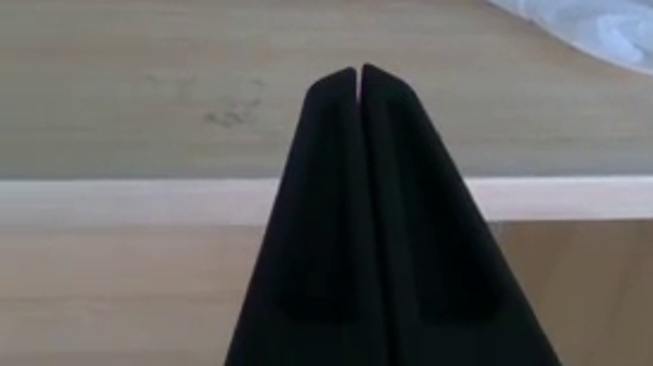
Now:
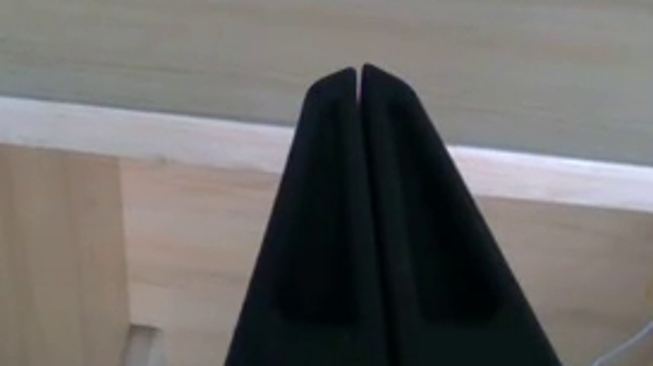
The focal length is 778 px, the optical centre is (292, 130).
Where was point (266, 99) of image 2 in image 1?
out of view
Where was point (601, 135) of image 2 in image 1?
out of view
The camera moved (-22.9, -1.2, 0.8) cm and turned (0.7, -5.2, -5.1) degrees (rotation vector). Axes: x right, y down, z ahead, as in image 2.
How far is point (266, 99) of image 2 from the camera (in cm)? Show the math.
Same point in image 1: out of view, so can't triangulate
Depth ~ 23.7 cm
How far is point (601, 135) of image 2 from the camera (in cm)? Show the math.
Same point in image 1: out of view, so can't triangulate
Depth ~ 24.0 cm
